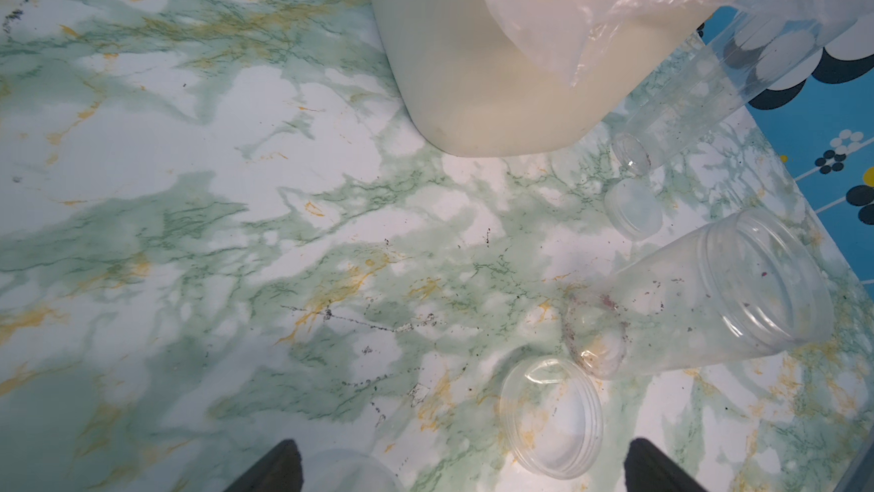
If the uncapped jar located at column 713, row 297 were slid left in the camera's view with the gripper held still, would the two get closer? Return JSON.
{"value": "yes"}
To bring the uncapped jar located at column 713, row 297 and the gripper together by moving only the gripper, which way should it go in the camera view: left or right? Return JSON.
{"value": "right"}
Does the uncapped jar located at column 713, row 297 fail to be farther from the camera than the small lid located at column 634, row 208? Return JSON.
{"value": "yes"}
